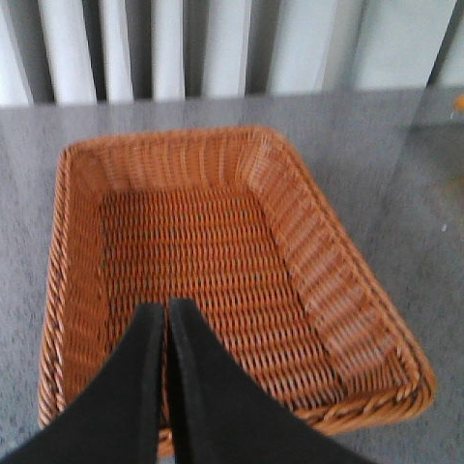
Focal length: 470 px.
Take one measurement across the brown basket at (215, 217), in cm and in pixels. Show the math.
Actual span ≈ 24.4 cm
Edge pixels: (49, 272), (377, 282)
Apparent span = √((377 − 49)² + (282 − 272)²) = 328 px
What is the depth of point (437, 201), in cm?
53.4
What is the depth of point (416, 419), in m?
0.341
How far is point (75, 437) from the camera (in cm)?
6.3
